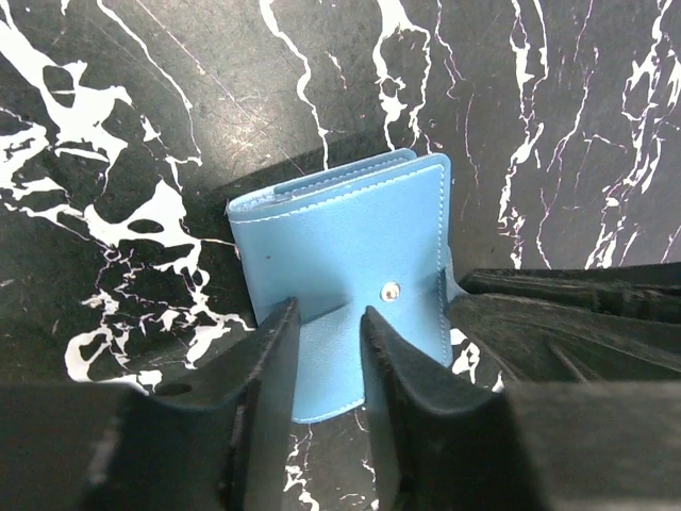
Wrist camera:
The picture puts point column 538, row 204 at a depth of 218 millimetres.
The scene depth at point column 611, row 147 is 227 millimetres.
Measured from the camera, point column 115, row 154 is 115 millimetres away.
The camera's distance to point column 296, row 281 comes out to 145 millimetres.
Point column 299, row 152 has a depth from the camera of 141 millimetres.
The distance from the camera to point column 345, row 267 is 149 millimetres.
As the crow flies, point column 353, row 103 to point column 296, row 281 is 64 millimetres.
